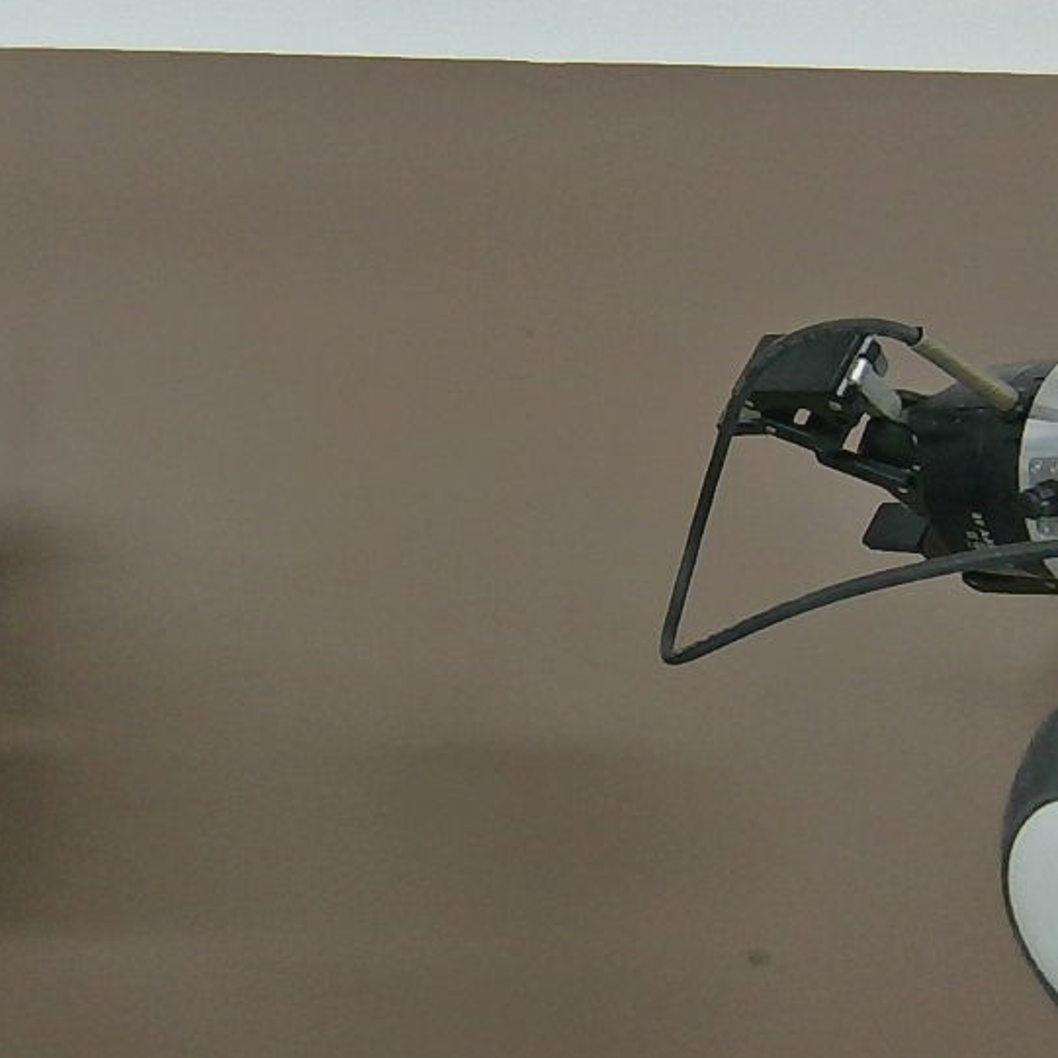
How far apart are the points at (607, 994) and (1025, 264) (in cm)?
56.7
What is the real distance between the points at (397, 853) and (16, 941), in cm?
24.7
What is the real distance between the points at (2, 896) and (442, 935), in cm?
28.0
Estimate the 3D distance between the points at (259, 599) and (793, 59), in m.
0.526
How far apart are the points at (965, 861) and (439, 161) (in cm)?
58.6
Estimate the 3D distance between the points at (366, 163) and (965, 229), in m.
0.416
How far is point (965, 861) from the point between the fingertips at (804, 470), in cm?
38.4
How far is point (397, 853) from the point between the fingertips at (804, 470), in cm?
39.9
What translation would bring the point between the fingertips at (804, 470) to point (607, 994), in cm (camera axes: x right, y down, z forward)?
-7.2, 31.1, 25.4
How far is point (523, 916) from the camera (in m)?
0.852
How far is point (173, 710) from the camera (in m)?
0.864
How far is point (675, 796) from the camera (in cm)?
86.1
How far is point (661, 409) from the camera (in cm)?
89.4
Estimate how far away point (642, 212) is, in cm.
92.6
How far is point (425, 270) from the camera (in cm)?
92.0
